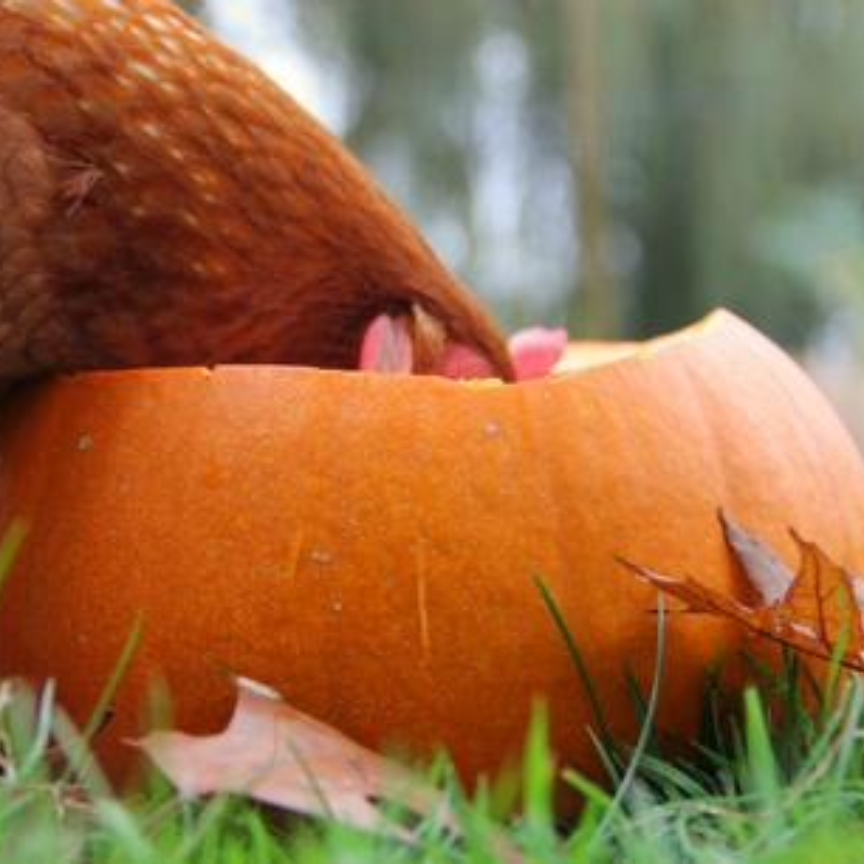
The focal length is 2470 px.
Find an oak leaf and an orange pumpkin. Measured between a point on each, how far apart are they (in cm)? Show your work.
Oak leaf: at (292, 766), depth ~ 59.3 cm
Orange pumpkin: at (391, 535), depth ~ 64.3 cm
Difference across the image ~ 5.9 cm
Depth difference = 64.3 - 59.3 = 5.0 cm
Straight-line distance = sqrt(difference across the image**2 + depth difference**2) = sqrt(5.9**2 + 5.0**2) = 7.7 cm
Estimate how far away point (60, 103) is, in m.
0.659
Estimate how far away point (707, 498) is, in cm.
66.8
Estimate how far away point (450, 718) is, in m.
0.645
